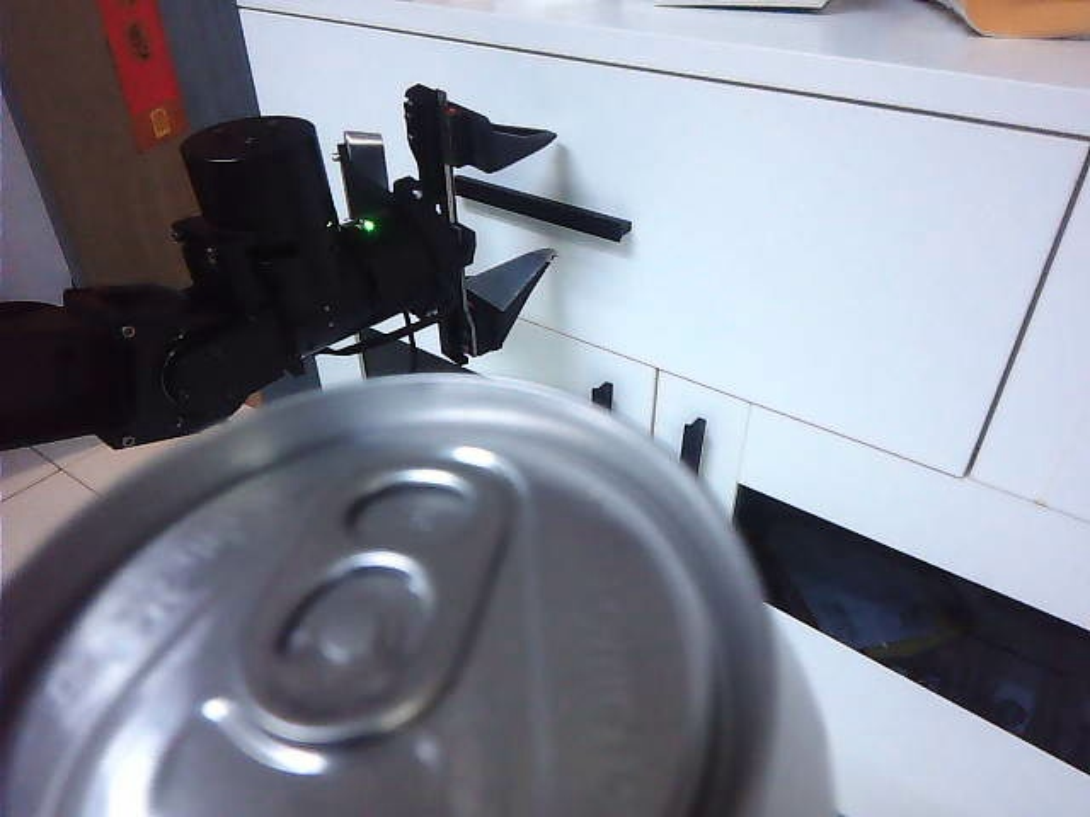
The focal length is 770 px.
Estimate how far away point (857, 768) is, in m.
0.43
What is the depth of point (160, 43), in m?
1.71
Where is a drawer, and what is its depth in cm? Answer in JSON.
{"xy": [830, 262], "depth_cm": 43.1}
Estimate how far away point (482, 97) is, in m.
0.53
